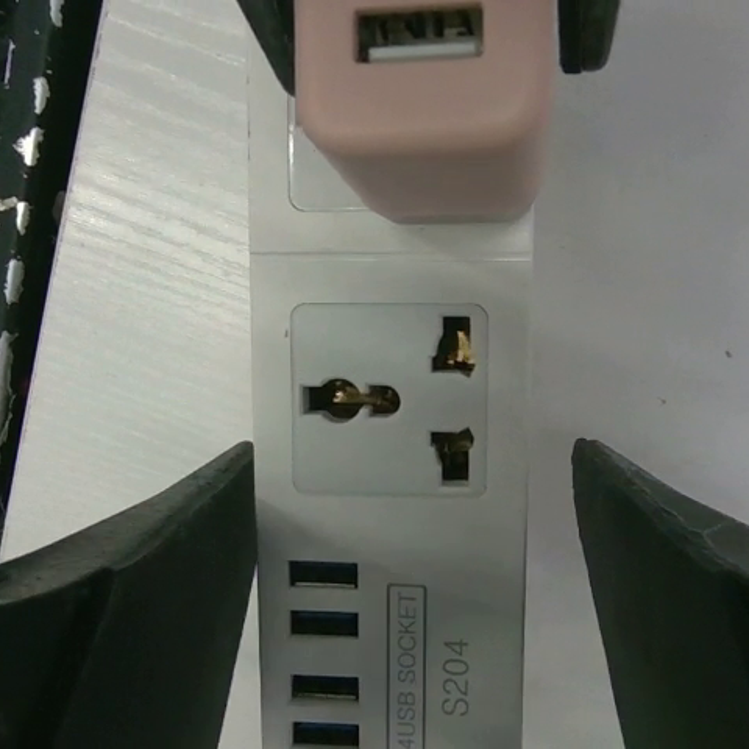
**Question:** The white power strip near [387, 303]: nearer than 2.4 cm to the end effector's fingertips?
**Answer:** No.

